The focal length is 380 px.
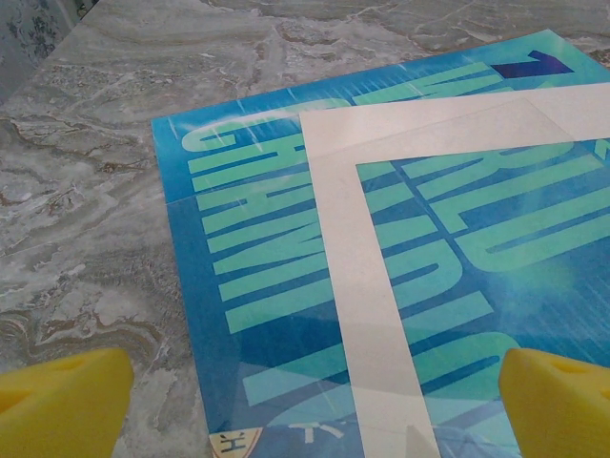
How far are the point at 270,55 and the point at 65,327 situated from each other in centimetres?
22.1

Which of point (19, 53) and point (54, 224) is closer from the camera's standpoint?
point (54, 224)

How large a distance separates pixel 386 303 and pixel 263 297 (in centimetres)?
5.2

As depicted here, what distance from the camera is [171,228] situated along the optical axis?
0.184m

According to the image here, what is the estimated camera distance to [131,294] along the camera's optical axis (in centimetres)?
16.4

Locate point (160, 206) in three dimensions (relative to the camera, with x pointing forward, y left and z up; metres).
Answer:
(0.194, 0.077, 0.012)

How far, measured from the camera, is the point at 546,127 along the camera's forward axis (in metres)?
0.221

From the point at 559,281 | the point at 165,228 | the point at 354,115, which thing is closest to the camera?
the point at 559,281

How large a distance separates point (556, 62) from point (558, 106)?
2.11 inches

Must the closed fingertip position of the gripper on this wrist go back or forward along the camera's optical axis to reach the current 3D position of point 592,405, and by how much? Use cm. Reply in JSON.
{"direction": "back", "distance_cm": 2.9}

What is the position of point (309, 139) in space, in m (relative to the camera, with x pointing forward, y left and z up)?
(0.218, 0.000, 0.052)

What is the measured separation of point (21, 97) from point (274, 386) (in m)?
0.261

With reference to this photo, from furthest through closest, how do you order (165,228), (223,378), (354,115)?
(354,115) > (165,228) > (223,378)

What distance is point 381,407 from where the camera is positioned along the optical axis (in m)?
0.135

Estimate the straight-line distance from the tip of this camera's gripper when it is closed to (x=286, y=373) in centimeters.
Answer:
5.5

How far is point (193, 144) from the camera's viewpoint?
0.219 m

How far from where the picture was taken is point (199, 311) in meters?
0.158

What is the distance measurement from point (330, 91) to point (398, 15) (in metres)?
0.125

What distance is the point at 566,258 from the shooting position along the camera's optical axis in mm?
169

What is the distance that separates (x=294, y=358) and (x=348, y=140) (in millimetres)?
127

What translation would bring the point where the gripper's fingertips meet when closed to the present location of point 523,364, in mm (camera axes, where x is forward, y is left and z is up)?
(-9, -47, 5)

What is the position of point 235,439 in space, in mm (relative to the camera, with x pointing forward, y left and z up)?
(130, 26, -74)

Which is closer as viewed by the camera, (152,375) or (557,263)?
(152,375)

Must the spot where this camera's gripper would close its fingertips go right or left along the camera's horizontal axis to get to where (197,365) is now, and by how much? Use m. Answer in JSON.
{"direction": "left", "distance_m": 0.045}

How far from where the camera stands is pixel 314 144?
0.215 metres

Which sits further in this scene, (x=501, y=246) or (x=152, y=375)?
(x=501, y=246)

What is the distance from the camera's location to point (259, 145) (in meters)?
0.216
